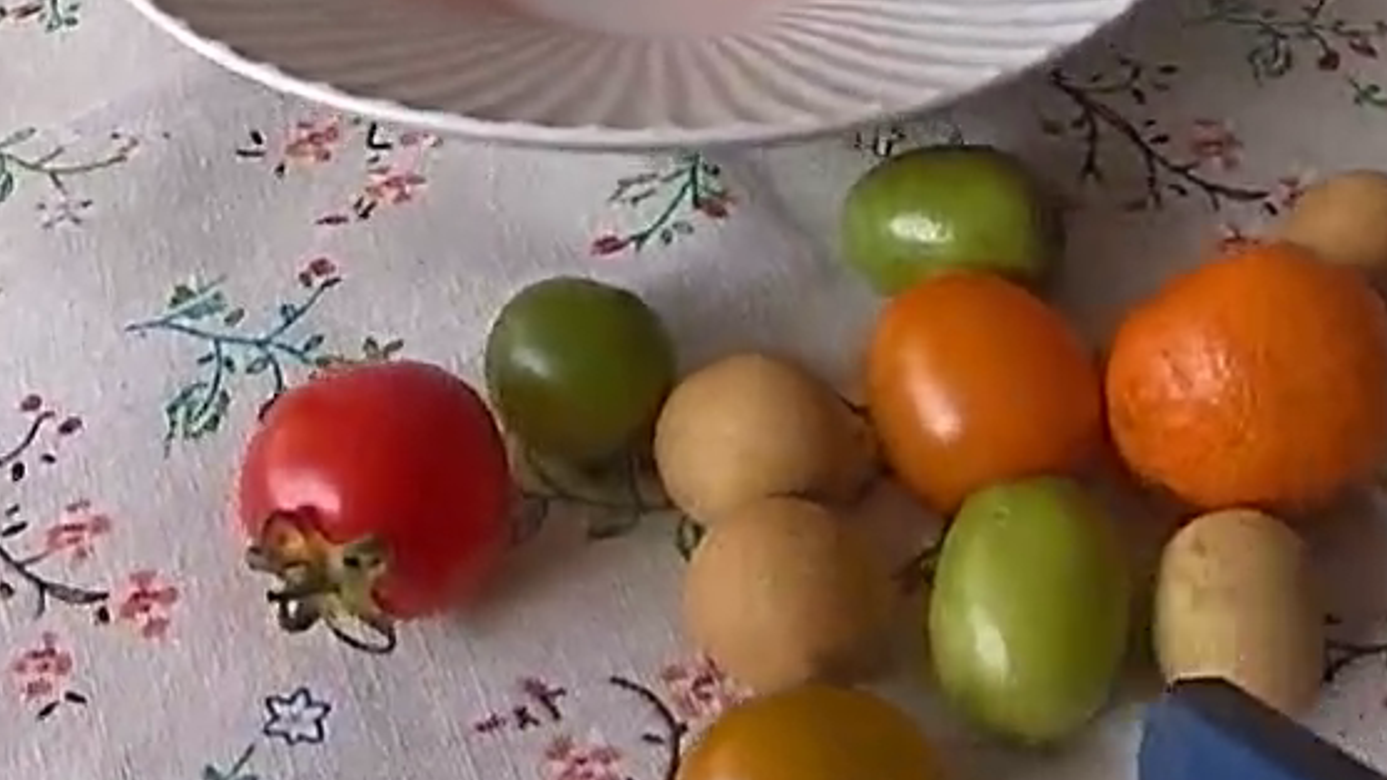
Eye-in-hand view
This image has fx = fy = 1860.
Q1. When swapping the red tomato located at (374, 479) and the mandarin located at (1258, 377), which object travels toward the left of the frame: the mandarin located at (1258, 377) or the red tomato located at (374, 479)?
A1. the mandarin

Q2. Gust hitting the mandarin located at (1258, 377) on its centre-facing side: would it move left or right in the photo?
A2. right

